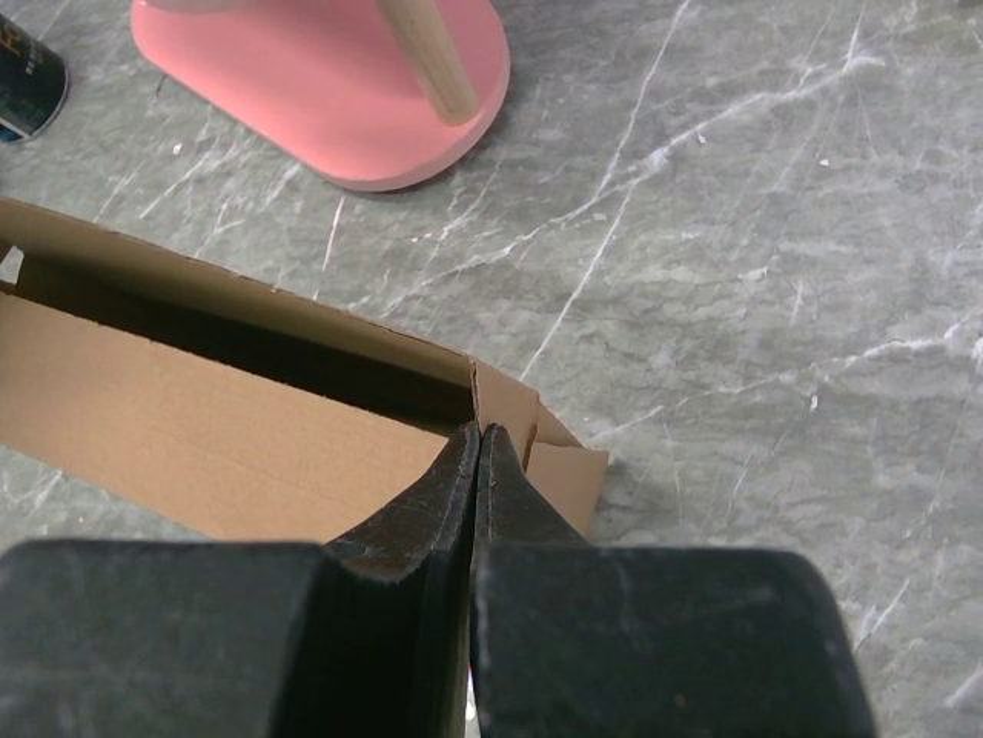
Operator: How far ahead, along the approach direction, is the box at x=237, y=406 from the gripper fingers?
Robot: 41 mm
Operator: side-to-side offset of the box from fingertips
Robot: left 88 mm
